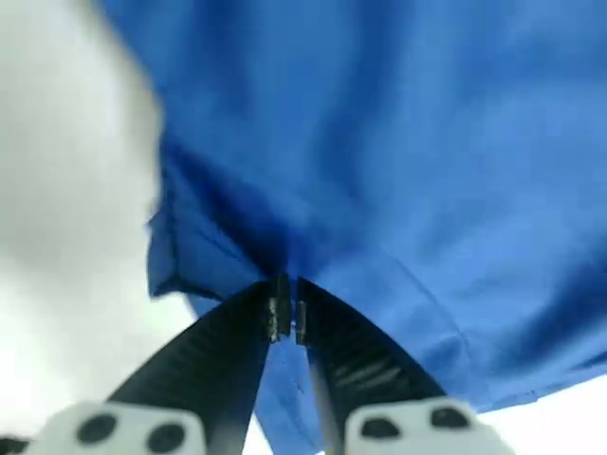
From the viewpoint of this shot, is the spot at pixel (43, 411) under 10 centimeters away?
no
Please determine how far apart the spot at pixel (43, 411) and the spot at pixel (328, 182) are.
14.2 centimeters
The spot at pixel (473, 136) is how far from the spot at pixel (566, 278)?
5.4 centimeters
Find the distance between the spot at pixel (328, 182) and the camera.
12.3 centimeters
